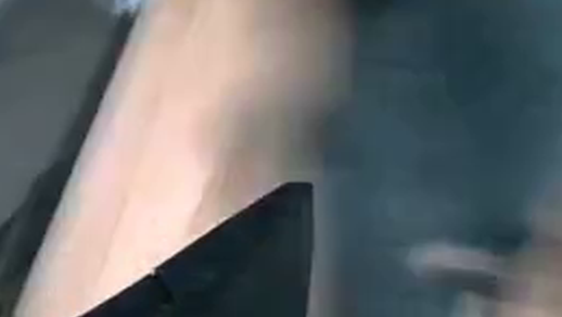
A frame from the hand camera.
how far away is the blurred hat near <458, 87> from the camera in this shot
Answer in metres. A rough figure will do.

0.56m

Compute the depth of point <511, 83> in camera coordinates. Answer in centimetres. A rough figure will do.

55cm

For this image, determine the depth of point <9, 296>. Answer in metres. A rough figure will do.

0.52m

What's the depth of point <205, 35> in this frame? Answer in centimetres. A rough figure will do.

66cm

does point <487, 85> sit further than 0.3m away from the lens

yes

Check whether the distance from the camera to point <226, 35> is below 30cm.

no

